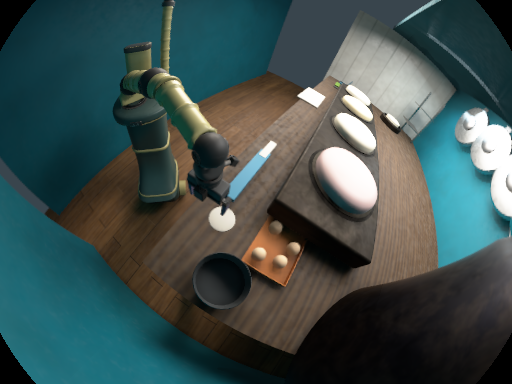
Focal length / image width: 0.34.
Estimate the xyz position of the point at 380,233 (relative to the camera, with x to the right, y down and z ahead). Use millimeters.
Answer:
(797, 266, 910)

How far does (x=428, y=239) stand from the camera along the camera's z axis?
3.463ft

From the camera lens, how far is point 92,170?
4.304ft

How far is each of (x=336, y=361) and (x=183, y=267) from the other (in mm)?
612

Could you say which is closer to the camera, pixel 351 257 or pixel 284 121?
pixel 351 257

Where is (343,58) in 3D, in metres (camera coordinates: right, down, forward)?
(1.716, -2.618, 2.451)

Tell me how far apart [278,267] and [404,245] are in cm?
104.1

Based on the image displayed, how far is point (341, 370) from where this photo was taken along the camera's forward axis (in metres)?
0.261

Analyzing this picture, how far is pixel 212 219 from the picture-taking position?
0.697 metres

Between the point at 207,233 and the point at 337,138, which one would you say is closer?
the point at 207,233

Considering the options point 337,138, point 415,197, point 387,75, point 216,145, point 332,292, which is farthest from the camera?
point 387,75

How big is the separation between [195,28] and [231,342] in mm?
3117

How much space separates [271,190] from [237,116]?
6.395ft

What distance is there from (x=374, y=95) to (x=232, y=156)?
3787 mm

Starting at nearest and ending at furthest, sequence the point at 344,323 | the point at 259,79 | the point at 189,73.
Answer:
the point at 344,323, the point at 189,73, the point at 259,79

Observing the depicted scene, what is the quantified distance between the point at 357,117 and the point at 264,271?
5.323 feet

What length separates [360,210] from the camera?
2.308ft

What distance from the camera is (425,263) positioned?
897 mm

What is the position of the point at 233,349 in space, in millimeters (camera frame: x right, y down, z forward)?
(-179, 1253, 997)

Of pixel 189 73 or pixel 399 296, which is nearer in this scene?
pixel 399 296

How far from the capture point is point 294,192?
2.356 ft

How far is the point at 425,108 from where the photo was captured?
206.9cm

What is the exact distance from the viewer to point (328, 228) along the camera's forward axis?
67.0 cm
